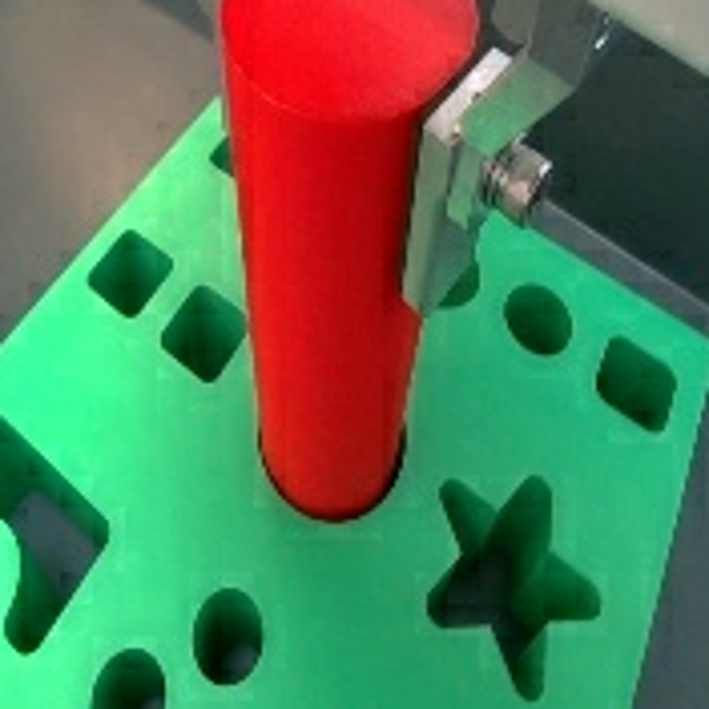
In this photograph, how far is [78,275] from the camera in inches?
9.59

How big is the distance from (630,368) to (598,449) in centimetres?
4.3

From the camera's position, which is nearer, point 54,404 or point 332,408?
point 332,408

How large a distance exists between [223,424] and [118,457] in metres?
0.037

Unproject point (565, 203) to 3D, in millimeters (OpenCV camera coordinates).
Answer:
(120, -65, 364)

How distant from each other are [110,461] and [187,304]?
0.188 ft

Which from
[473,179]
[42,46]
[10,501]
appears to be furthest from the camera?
[42,46]

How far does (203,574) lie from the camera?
0.200 m

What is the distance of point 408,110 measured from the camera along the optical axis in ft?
0.358

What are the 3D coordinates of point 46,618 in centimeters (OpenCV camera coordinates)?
(-10.8, 7.0, 21.5)

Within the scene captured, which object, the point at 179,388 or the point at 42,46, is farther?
the point at 42,46

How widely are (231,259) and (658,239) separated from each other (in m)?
0.231

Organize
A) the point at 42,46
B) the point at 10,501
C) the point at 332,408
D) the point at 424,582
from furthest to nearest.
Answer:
the point at 42,46, the point at 10,501, the point at 424,582, the point at 332,408

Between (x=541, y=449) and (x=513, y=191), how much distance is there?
5.27 inches

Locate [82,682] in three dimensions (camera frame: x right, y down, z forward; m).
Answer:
(-0.080, 0.073, 0.183)

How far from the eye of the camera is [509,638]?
25.1 cm

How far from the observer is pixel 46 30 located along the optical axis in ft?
1.299

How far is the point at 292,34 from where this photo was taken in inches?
4.56

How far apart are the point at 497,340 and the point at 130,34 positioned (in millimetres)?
299

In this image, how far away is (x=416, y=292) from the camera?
13.3 cm

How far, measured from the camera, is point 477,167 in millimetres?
109

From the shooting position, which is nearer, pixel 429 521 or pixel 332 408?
pixel 332 408

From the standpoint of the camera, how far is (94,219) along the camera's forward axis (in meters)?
0.329
